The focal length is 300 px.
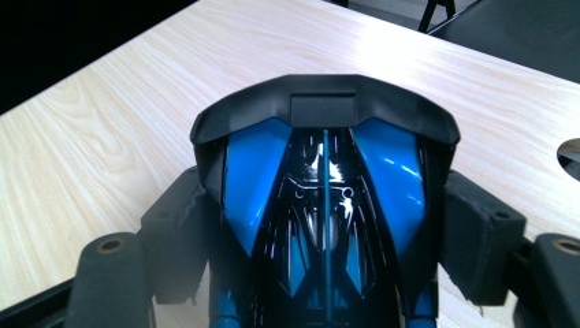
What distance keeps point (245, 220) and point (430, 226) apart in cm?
4.3

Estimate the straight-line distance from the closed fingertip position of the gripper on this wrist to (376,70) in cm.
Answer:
26.1

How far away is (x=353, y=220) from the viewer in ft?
0.232

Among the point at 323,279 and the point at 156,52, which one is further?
the point at 156,52

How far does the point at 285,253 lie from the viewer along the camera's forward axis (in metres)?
0.072

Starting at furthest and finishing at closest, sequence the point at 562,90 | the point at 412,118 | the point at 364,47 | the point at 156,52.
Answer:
the point at 156,52 > the point at 364,47 > the point at 562,90 > the point at 412,118

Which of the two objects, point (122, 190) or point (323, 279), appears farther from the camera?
point (122, 190)

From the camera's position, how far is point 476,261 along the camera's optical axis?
0.209 ft

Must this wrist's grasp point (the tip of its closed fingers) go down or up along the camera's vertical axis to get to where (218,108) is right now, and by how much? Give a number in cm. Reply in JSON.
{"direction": "up", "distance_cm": 2.2}

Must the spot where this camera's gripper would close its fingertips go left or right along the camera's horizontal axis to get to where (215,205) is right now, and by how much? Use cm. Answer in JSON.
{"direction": "left", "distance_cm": 2.7}

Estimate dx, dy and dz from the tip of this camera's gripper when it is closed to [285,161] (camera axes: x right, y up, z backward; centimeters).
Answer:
(-1.0, 0.9, 3.9)

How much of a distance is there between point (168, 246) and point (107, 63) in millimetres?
466

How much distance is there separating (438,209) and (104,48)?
653 mm

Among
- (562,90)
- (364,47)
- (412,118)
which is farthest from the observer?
(364,47)

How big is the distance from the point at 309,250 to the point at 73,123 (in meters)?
0.402

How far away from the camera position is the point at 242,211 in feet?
0.233

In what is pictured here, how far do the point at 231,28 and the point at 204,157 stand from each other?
0.407 meters

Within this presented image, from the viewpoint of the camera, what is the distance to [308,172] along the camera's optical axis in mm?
74

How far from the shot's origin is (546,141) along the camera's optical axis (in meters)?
0.248

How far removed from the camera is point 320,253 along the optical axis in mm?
70

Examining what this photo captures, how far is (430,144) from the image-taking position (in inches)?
2.73

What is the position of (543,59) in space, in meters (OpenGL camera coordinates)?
(0.550, 0.227, -0.635)

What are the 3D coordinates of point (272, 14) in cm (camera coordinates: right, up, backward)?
(-2.3, 21.9, -43.0)

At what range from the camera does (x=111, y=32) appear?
549 millimetres

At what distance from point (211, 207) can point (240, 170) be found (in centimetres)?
1.2

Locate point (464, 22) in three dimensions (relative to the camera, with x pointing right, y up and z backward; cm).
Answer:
(44.7, 36.2, -74.9)

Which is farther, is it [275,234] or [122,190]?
[122,190]
